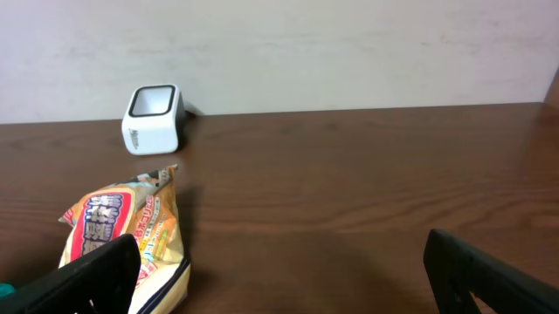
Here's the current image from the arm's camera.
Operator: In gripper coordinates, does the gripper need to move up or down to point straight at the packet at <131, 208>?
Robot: Down
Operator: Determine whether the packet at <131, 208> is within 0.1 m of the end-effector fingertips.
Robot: No
